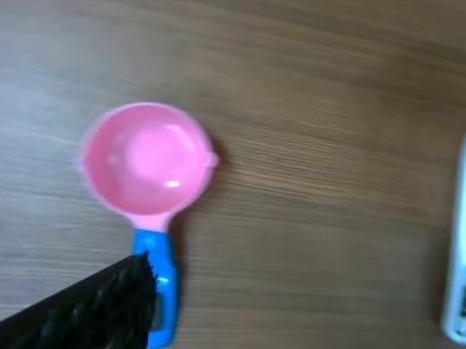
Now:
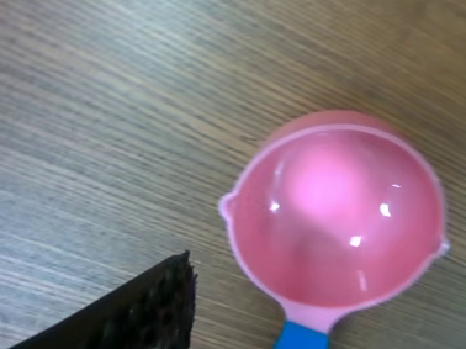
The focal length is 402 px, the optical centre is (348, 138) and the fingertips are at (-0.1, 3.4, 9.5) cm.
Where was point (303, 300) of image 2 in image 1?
[143, 213]
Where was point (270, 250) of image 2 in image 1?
[118, 188]
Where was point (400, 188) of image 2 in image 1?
[177, 131]
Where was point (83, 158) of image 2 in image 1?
out of view
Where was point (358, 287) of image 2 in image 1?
[174, 199]
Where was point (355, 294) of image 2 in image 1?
[173, 202]
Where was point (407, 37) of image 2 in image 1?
[181, 67]
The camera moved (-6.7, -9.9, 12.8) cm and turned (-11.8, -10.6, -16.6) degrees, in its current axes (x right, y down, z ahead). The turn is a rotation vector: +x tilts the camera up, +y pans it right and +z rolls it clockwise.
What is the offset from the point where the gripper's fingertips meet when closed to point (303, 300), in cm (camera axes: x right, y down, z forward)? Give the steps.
In image 1: (143, 213)
Lens distortion: small
Without the rotation = (143, 213) rotated by (11.8, 10.6, 16.6) degrees = (229, 81)
Parallax in y = 81 − 300 = -219 px
Pixels from centre = 81 − 138 = -57 px
Depth = (focal length × move down − pixels from centre × move ahead) ÷ parallax = (402 × (-9.9) − (-57) × 12.8) ÷ (-219) = (-3979.8 − (-729.6)) ÷ (-219) = -3250.2 ÷ (-219) = 14.8 cm
Right of the camera = (x − centre x) × depth ÷ focal length = (303 − 348) × 14.8 ÷ 402 = -1.7 cm
Down from the camera = (y − centre y) × depth ÷ focal length = (300 − 138) × 14.8 ÷ 402 = 6.0 cm
From the fingertips = (right, down, depth) − fingertips = (-1.7, 6.0, 14.8) − (-0.1, 3.4, 9.5) = (-1.6, 2.6, 5.3) cm
If I closed now, would that point be between the fingertips? no
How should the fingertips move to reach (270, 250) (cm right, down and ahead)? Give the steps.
In image 1: (118, 188)
Lens distortion: small
Without the rotation = (118, 188) rotated by (11.8, 10.6, 16.6) degrees = (213, 52)
Parallax in y = 52 − 250 = -198 px
Pixels from centre = 52 − 138 = -86 px
Depth = (focal length × move down − pixels from centre × move ahead) ÷ parallax = (402 × (-9.9) − (-86) × 12.8) ÷ (-198) = (-3979.8 − (-1100.8)) ÷ (-198) = -2879 ÷ (-198) = 14.5 cm
Right of the camera = (x − centre x) × depth ÷ focal length = (270 − 348) × 14.5 ÷ 402 = -2.8 cm
Down from the camera = (y − centre y) × depth ÷ focal length = (250 − 138) × 14.5 ÷ 402 = 4.0 cm
From the fingertips = (right, down, depth) − fingertips = (-2.8, 4.0, 14.5) − (-0.1, 3.4, 9.5) = (-2.7, 0.6, 5.0) cm
If I closed now, would that point be between the fingertips? no
